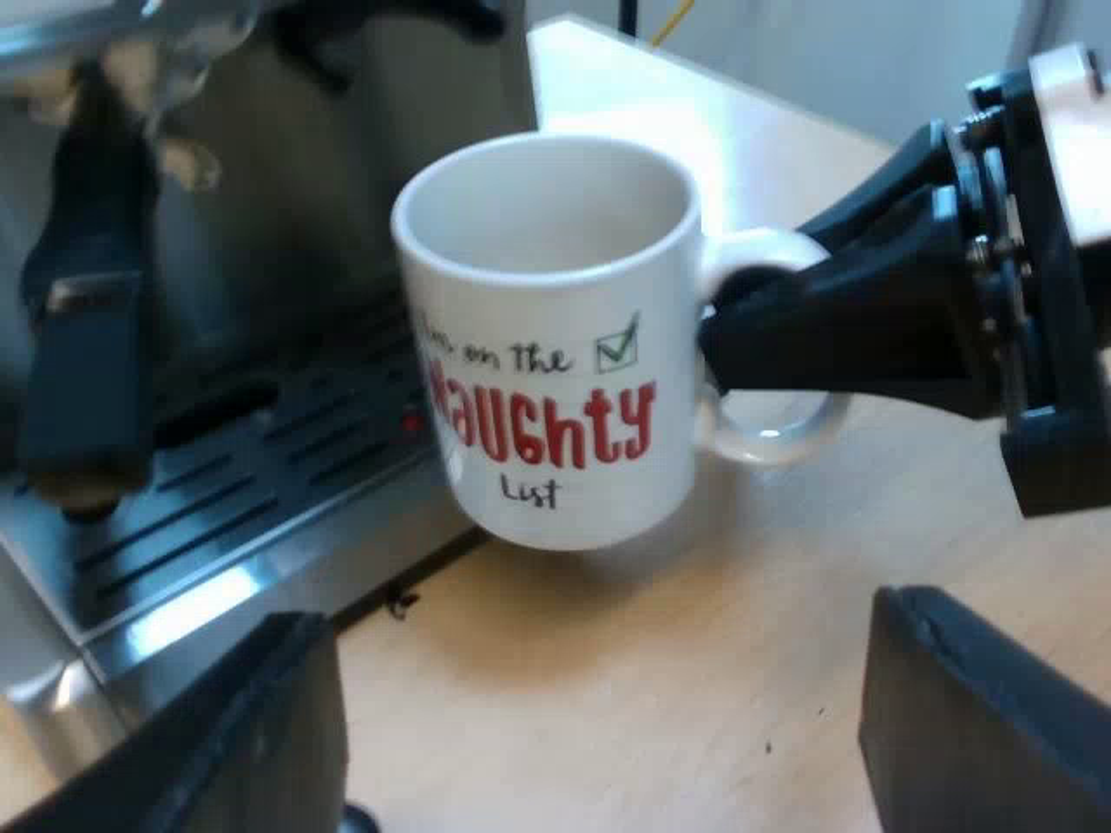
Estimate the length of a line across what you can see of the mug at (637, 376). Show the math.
Physical size ≈ 11.5 cm
Edge pixels: (586, 136), (668, 515)
Apparent size = √((668 − 586)² + (515 − 136)²) = 388 px
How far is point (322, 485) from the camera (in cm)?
37.5
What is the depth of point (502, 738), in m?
0.364
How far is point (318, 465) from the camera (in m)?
0.382
